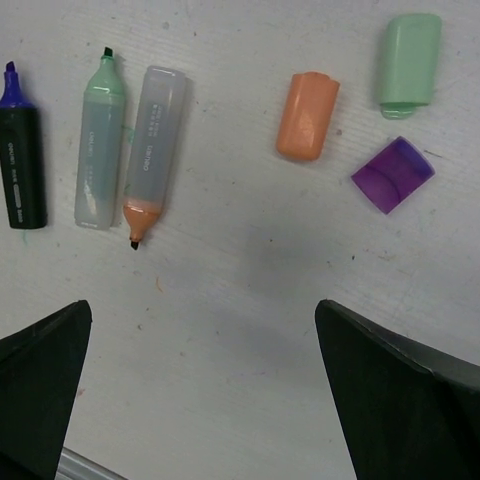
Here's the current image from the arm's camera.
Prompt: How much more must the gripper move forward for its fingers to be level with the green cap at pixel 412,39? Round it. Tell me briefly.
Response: Around 10 cm to go.

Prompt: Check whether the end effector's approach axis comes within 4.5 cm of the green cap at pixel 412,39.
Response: No

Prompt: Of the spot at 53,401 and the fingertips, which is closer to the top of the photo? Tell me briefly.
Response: The fingertips are nearer the top of the photo than the spot at 53,401.

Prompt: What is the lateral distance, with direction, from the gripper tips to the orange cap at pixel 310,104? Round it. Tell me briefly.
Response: Roughly 5 cm right for the orange cap at pixel 310,104.

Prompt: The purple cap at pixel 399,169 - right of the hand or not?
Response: Yes

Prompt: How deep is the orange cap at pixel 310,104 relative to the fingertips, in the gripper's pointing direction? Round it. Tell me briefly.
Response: Estimated 9 cm.

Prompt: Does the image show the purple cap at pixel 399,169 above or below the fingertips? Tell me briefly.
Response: The purple cap at pixel 399,169 appears above the fingertips in the image.

